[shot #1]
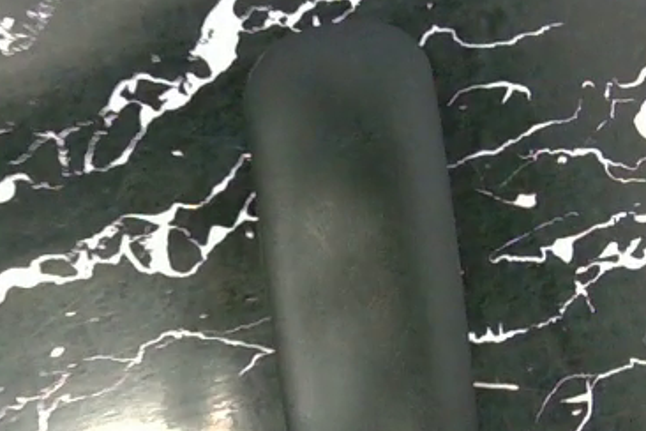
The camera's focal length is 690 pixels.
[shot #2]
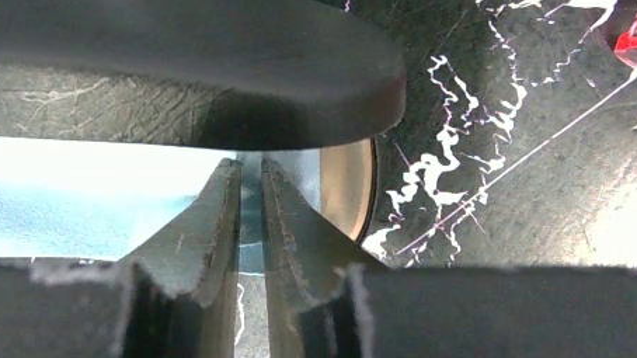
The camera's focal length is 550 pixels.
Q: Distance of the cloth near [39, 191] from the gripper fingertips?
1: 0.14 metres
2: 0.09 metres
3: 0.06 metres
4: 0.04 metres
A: 3
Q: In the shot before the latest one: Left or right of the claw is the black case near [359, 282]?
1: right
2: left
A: 1
